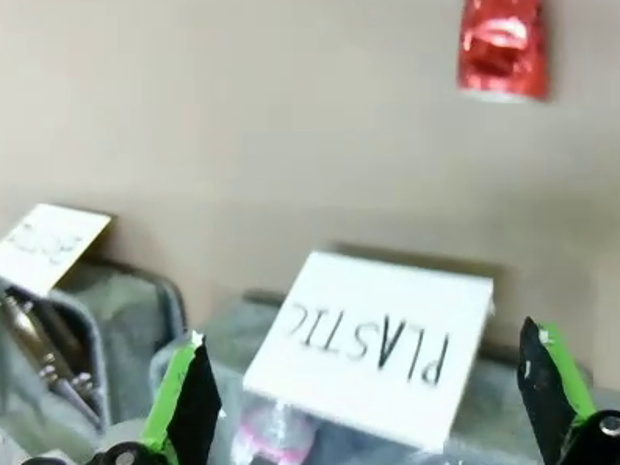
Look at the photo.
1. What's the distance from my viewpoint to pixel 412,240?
14.5 in
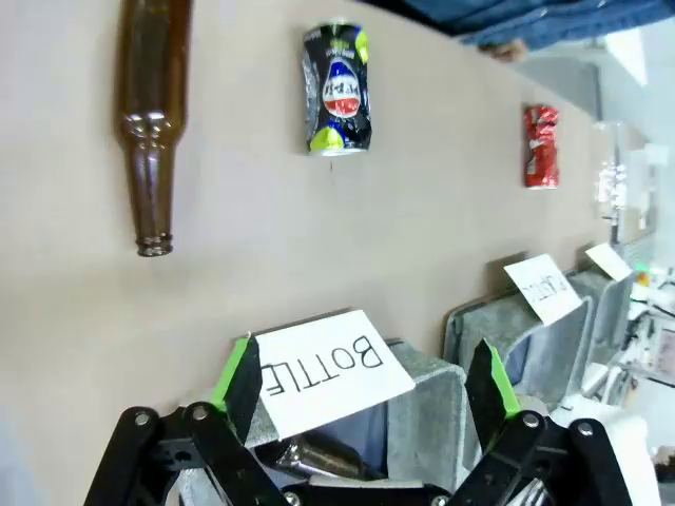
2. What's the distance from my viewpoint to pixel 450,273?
18.3 in
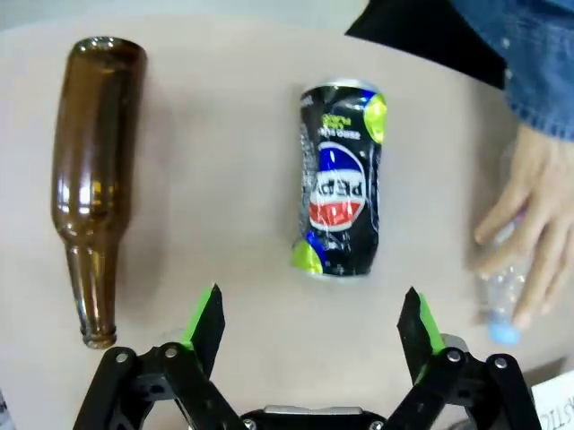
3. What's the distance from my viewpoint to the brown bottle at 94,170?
6.3 in
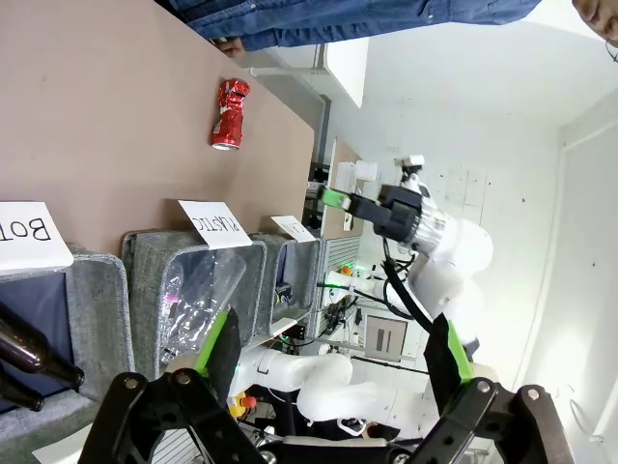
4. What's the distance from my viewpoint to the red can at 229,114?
23.6 in
